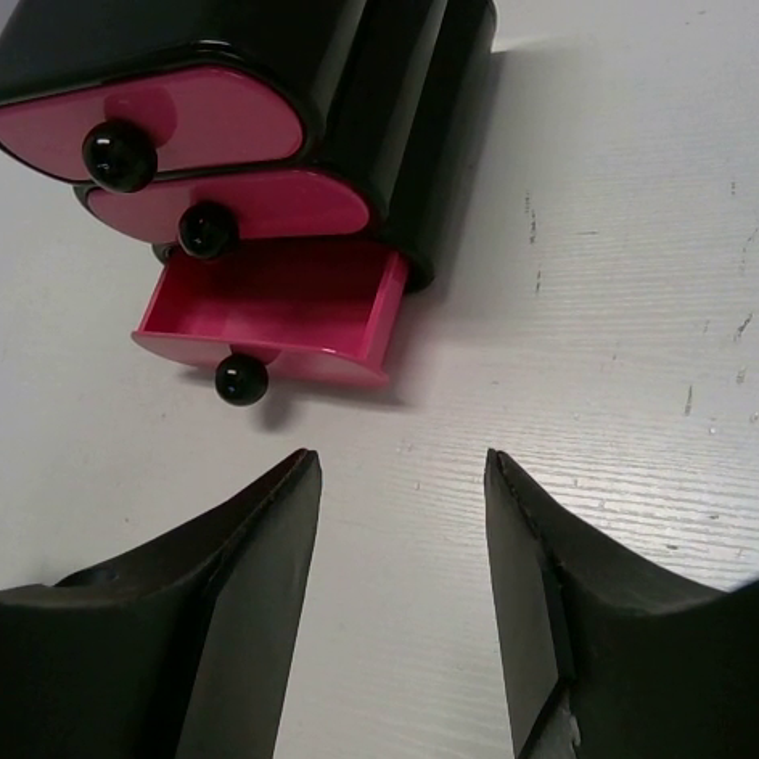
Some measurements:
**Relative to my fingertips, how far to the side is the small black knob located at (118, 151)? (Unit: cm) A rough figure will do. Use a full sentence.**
Laterally, the small black knob located at (118, 151) lies away from the gripper tips by 13 centimeters to the left.

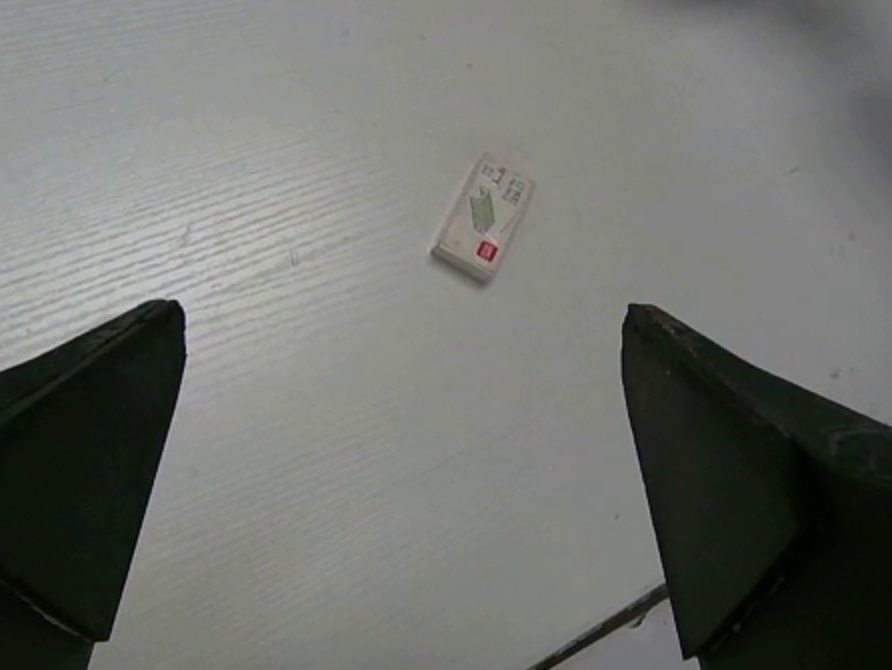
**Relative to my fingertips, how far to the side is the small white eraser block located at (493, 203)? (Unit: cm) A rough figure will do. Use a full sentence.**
Laterally, the small white eraser block located at (493, 203) lies away from the gripper tips by 4 centimeters to the right.

